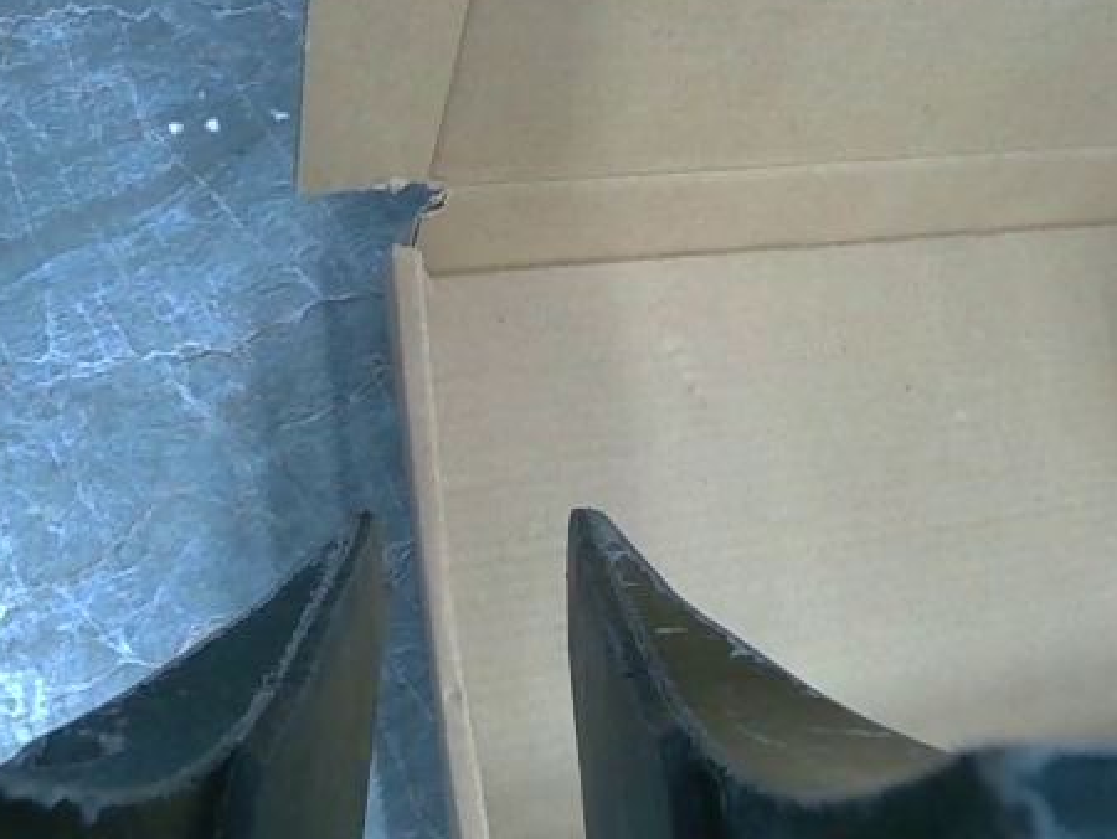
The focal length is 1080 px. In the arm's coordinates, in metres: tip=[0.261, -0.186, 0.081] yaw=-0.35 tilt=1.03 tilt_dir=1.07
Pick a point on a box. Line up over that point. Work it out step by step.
Box: at (807, 68)
Spot straight below the gripper: (420, 540)
Offset right in the picture ≈ 0.062 m
Offset up in the picture ≈ 0.080 m
Picture right, in the arm's axes = (cos(yaw), sin(yaw)) = (cos(-0.35), sin(-0.35)) = (0.939, -0.343)
Picture up, in the arm's axes = (-sin(yaw), cos(yaw)) = (0.343, 0.939)
Move = offset right * picture right + offset up * picture up = 0.062 * (0.939, -0.343) + 0.080 * (0.343, 0.939) = (0.086, 0.054) m
New position = tip + move = (0.261, -0.186) + (0.086, 0.054) = (0.347, -0.132) m
Distance to move = sqrt(0.086^2 + 0.054^2) = 0.102 m
Lined up already (within 0.02 m)? 0.102 >= 0.02, so no
